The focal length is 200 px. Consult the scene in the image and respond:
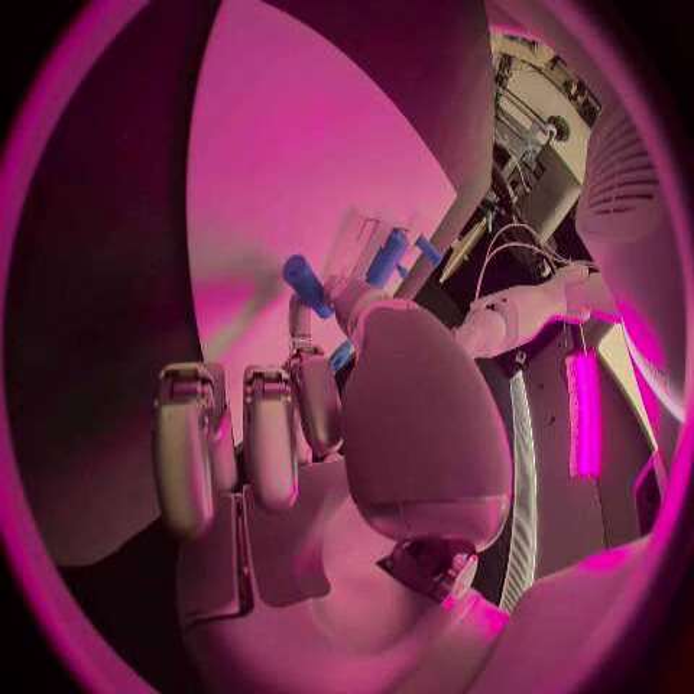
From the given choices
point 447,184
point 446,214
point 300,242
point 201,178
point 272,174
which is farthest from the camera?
point 446,214

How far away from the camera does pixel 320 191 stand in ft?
0.34

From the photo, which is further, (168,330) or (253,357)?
(253,357)

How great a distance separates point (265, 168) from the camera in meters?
0.07

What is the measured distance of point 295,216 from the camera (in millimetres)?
102

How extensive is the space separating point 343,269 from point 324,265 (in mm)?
17

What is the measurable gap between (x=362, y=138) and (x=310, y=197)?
4.5 centimetres

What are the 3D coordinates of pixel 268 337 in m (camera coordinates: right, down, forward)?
(-0.065, -0.006, 0.164)

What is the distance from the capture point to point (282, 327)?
0.17 metres

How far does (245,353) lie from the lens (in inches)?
6.01

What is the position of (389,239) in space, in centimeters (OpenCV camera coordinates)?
(4.3, -7.8, 16.3)

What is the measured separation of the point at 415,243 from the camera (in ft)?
0.88

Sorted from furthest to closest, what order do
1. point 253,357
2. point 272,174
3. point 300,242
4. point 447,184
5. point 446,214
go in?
1. point 446,214
2. point 447,184
3. point 253,357
4. point 300,242
5. point 272,174

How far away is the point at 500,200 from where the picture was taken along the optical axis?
0.51 m

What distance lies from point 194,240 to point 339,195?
0.297 feet

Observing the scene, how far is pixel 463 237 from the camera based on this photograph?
1413 millimetres

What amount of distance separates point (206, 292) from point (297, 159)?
0.238ft

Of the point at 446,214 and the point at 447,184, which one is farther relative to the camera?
the point at 446,214

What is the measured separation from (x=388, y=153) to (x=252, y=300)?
13.0cm

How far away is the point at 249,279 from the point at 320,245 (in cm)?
5.6

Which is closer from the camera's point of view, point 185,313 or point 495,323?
point 185,313

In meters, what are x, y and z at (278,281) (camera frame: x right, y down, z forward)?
(-0.044, -0.037, 0.128)

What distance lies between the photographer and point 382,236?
0.16 m
